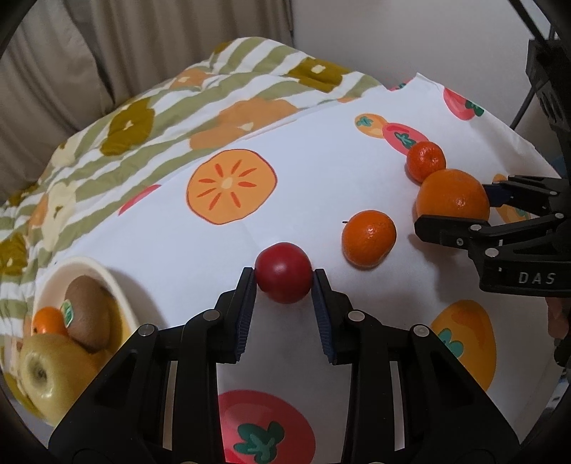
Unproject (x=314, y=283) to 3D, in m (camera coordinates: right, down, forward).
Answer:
(0.016, 0.033, 0.108)

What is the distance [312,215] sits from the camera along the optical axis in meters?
0.17

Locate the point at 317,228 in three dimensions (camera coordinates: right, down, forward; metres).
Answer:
(0.025, 0.007, 0.159)

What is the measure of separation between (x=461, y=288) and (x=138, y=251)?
0.879ft

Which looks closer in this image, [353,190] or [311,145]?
[353,190]

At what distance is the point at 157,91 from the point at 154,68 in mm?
189

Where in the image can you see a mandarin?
(48, 319)

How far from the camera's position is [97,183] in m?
0.47

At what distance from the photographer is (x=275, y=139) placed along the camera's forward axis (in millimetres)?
215

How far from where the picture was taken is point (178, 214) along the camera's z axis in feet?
0.58

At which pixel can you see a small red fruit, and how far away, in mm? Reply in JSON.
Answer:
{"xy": [284, 272], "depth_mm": 107}

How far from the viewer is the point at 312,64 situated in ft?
2.10

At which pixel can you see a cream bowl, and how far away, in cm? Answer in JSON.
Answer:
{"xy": [115, 287], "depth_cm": 11.0}

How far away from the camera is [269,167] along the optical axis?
19.5 centimetres

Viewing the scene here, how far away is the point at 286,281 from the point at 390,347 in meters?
0.06

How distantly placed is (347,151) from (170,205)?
0.17m

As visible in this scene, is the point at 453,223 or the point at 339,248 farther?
the point at 339,248

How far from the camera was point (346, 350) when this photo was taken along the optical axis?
0.210ft

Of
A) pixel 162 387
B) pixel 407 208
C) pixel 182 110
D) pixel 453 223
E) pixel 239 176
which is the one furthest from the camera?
pixel 182 110

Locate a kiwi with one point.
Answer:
(87, 314)

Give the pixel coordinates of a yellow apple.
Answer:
(54, 375)

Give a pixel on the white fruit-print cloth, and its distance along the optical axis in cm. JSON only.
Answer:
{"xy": [321, 186], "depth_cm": 17.9}

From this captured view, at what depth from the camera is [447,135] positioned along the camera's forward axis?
0.684 ft
